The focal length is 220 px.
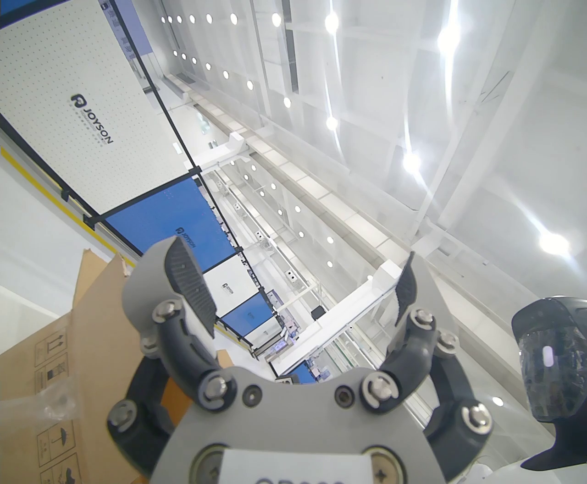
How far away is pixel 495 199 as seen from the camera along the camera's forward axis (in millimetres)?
3727

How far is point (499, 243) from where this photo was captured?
4.08 meters

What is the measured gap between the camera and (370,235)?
247.44 inches

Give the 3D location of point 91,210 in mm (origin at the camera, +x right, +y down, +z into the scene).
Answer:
(-2013, -305, 2012)

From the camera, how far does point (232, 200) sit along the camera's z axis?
9.26 meters

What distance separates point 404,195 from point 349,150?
74.60 inches

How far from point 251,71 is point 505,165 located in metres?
7.53

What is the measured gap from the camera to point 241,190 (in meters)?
9.68

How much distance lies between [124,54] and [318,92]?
511.6 centimetres

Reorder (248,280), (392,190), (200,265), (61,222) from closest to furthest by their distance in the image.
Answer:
(61,222), (200,265), (248,280), (392,190)

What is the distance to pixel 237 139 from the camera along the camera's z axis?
828.3cm

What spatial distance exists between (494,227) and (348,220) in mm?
3451

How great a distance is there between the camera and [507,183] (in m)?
3.45

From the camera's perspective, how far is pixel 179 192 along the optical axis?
238.1cm

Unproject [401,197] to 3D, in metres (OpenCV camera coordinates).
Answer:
(2.534, -1.124, 5.461)

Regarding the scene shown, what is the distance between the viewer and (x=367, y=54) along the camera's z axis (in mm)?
4163

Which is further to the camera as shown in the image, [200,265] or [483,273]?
[483,273]

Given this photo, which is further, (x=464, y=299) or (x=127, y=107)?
(x=464, y=299)

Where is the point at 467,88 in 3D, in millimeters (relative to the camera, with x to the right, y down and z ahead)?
(2680, -2470, 3285)

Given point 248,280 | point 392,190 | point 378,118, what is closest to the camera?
point 248,280

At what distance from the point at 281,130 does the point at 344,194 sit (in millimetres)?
3183

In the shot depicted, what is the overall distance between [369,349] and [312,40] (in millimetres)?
9202

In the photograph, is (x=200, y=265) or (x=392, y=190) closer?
(x=200, y=265)
